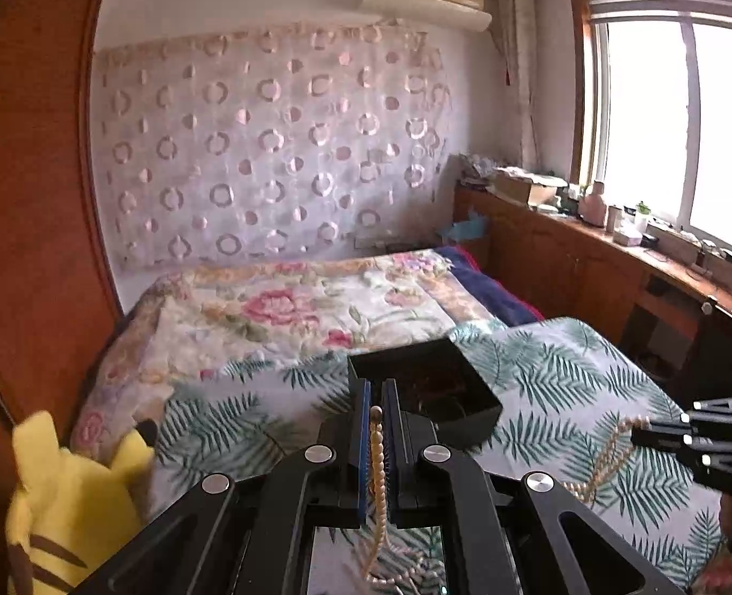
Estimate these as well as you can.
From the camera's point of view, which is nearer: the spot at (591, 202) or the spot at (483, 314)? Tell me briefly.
Pretty sure it's the spot at (483, 314).
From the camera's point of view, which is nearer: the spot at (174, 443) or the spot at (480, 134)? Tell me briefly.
Pretty sure it's the spot at (174, 443).
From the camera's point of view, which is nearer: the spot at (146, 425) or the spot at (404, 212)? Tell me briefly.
Pretty sure it's the spot at (146, 425).
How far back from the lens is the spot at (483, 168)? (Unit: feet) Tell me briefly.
Roughly 6.7 feet from the viewpoint.
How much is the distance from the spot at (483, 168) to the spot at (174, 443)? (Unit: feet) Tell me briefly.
Around 7.5 feet.
